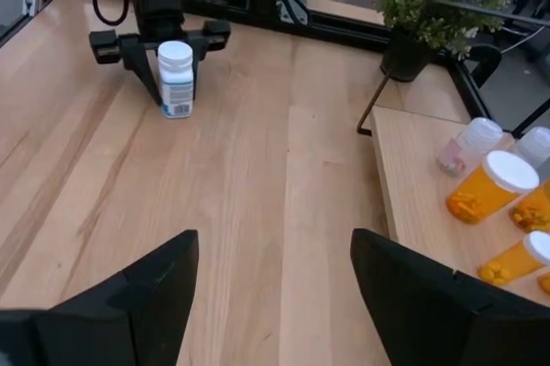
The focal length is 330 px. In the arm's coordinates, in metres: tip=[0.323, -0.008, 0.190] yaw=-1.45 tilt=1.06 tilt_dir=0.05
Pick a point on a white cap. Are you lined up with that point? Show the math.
White cap: pixel (511, 172)
Going straight down, the gripper lands: below the image
Offset right in the image ≈ 0.240 m
Offset up in the image ≈ 0.138 m
Image right, in the arm's axes = (cos(yaw), sin(yaw)) = (cos(-1.45), sin(-1.45)) = (0.121, -0.993)
Image up, in the arm's axes = (-sin(yaw), cos(yaw)) = (0.993, 0.121)
Move = offset right × image right + offset up × image up = 0.240 × (0.121, -0.993) + 0.138 × (0.993, 0.121) = (0.166, -0.222) m
New position = tip + move = (0.323, -0.008) + (0.166, -0.222) = (0.489, -0.230) m
Length of the move = √(0.166² + (-0.222)²) = 0.277 m
Lined up (within 0.02 m)? 0.277 ≥ 0.02, so no
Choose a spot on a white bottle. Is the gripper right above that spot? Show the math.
White bottle: pixel (176, 52)
Going straight down, the gripper lands: below the image
Offset right in the image ≈ -0.074 m
Offset up in the image ≈ 0.299 m
Image right, in the arm's axes = (cos(yaw), sin(yaw)) = (cos(-1.45), sin(-1.45)) = (0.121, -0.993)
Image up, in the arm's axes = (-sin(yaw), cos(yaw)) = (0.993, 0.121)
Move = offset right × image right + offset up × image up = -0.074 × (0.121, -0.993) + 0.299 × (0.993, 0.121) = (0.288, 0.110) m
New position = tip + move = (0.323, -0.008) + (0.288, 0.110) = (0.611, 0.102) m
Length of the move = √(0.288² + 0.110²) = 0.308 m
Lined up (within 0.02 m)? 0.308 ≥ 0.02, so no
